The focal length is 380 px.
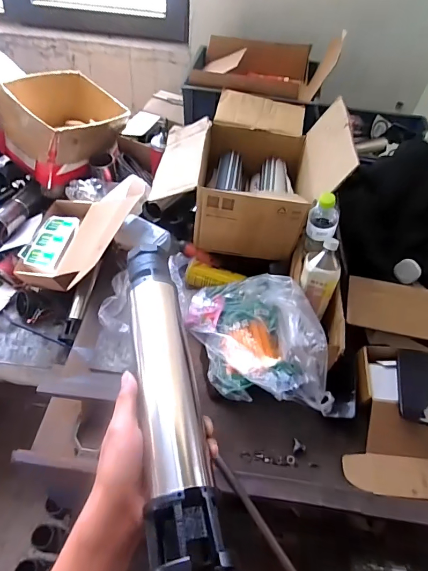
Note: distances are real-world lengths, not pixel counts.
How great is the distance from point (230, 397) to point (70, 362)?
0.381m

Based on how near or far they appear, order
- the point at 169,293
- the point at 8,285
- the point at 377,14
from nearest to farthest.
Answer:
1. the point at 169,293
2. the point at 8,285
3. the point at 377,14

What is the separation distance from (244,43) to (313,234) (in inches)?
29.88

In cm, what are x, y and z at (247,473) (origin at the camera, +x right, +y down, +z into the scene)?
(6.9, 38.7, 79.1)

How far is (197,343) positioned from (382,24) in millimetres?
1317

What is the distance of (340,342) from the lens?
32.19 inches

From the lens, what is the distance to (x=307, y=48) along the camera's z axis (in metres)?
1.232

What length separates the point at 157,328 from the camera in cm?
43.2

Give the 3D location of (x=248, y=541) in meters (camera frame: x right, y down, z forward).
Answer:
(0.109, 0.815, 1.225)

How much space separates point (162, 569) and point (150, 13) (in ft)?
5.391

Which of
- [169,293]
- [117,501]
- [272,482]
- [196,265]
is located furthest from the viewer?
[196,265]

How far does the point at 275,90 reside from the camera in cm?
108.5

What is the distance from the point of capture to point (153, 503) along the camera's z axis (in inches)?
12.24

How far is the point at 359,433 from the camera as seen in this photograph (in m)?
0.821

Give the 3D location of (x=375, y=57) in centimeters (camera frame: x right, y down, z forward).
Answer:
(60.5, -85.7, 144.2)

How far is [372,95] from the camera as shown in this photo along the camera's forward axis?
1537 mm

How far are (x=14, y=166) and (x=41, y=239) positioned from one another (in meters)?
0.321

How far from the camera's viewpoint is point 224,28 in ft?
4.263

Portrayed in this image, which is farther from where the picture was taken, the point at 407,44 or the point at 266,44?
the point at 407,44

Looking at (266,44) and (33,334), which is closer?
(33,334)

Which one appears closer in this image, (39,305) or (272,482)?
(272,482)

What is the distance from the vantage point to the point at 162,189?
0.907 meters

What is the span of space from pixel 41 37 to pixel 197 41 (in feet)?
1.960
